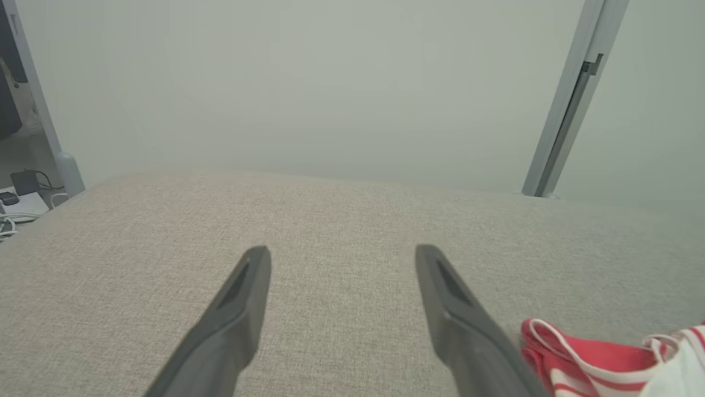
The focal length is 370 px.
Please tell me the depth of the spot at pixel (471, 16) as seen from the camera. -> 24.0in
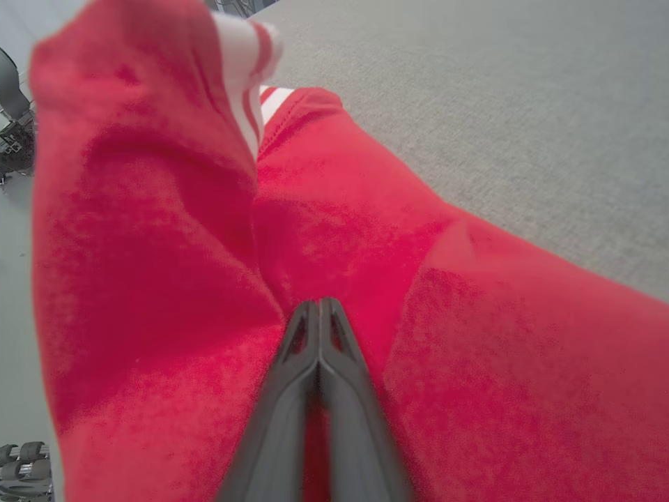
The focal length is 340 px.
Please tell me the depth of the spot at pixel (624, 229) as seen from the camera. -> 4.2in
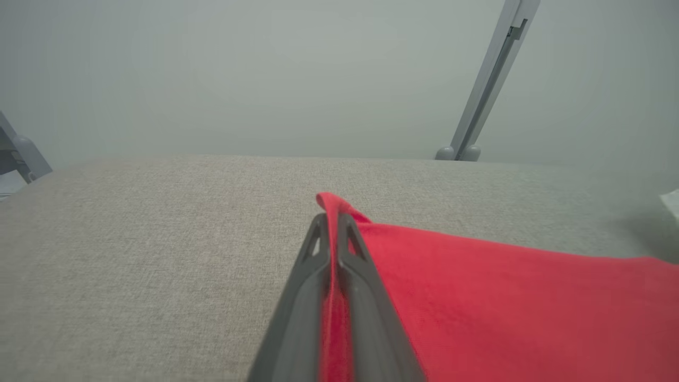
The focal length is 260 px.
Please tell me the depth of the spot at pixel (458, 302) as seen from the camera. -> 6.5in
